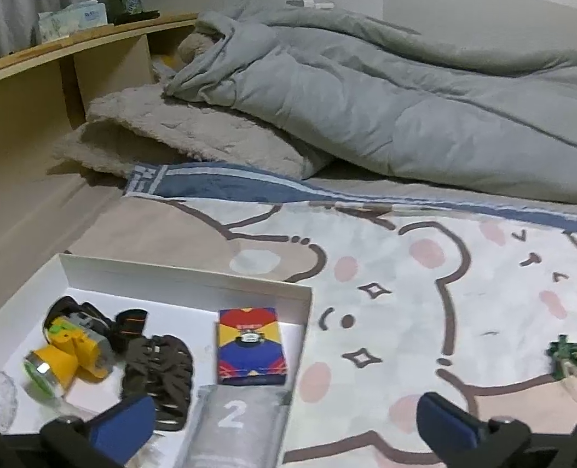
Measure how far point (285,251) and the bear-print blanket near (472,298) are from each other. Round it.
9 inches
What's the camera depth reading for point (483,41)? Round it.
40 inches
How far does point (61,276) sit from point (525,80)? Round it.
40 inches
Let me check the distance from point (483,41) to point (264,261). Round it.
40 inches
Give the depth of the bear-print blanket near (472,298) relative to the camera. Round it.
17 inches
